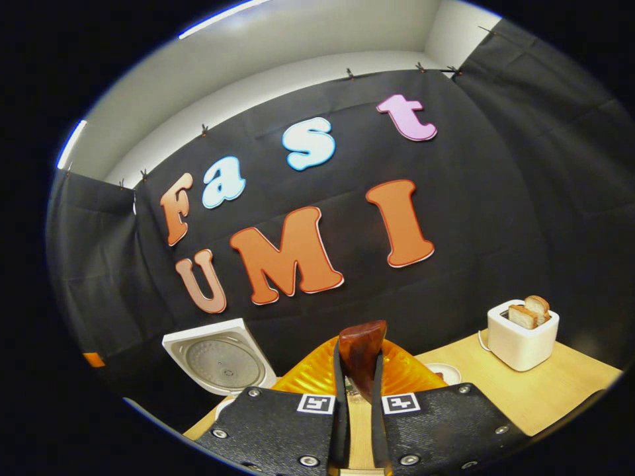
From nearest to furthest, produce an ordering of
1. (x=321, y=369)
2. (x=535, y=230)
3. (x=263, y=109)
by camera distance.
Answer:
(x=321, y=369)
(x=535, y=230)
(x=263, y=109)

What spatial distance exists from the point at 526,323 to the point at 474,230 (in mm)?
391

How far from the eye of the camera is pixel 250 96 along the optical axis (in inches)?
30.81

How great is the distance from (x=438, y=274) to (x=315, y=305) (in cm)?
41.5

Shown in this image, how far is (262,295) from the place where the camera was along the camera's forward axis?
2.331 ft

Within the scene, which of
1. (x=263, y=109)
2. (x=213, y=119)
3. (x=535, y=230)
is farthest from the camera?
(x=213, y=119)

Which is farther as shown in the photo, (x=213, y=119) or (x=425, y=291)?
(x=213, y=119)

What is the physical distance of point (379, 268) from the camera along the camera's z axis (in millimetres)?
616

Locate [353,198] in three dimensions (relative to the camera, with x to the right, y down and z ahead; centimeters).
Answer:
(10.9, -14.2, 64.0)

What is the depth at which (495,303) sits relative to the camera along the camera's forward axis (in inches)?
19.91

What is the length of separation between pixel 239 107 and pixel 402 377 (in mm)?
1155

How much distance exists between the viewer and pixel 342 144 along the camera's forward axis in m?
0.656

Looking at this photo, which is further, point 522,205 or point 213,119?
point 213,119

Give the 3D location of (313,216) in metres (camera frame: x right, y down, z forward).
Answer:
(-0.012, -0.076, 0.661)

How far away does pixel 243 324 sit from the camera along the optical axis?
38.4 cm

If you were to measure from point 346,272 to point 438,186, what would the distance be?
43.2 cm

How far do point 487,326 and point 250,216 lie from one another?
970 millimetres

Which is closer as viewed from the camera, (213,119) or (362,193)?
(362,193)

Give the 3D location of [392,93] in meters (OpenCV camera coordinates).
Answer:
(0.262, -0.667, 0.620)

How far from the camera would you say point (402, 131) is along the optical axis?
0.612 meters

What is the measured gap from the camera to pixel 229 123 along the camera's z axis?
79.0cm

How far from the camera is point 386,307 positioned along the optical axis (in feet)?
1.989

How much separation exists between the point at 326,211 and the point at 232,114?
751 mm
